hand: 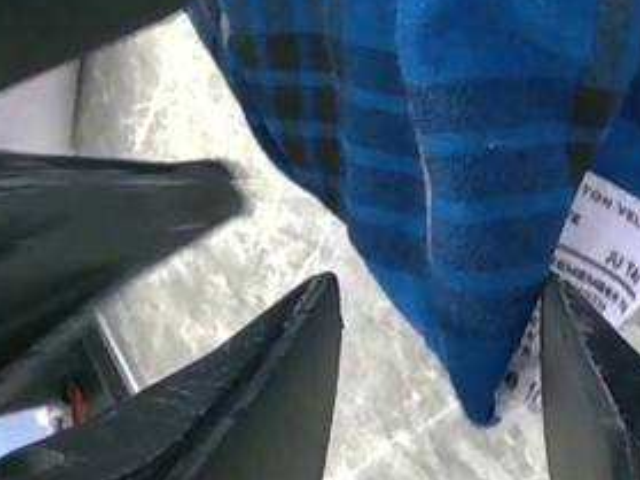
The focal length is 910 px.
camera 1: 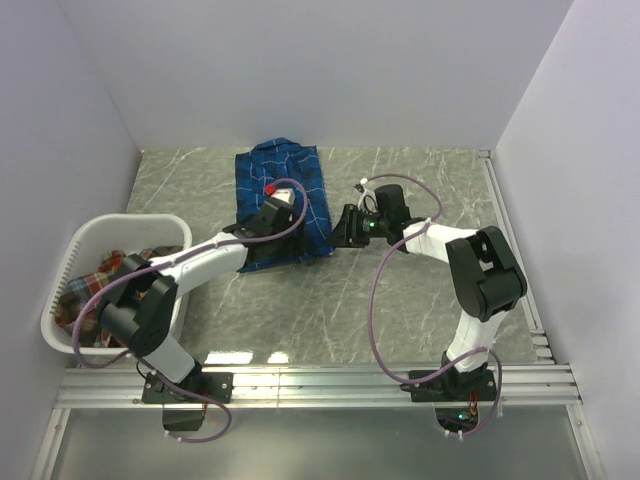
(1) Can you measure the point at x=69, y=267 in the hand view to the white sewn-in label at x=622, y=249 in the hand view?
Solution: Close to 108 mm.
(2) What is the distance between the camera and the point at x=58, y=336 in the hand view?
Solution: Somewhere near 198 mm.
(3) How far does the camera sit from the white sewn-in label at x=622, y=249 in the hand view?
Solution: That's 157 mm.
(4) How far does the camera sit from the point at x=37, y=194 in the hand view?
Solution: About 174 mm.
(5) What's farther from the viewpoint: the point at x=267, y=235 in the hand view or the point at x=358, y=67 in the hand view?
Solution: The point at x=267, y=235 in the hand view sits farther back.
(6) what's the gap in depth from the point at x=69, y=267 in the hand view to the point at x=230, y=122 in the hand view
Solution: 185 mm more distance.
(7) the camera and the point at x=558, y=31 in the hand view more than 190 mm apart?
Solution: No
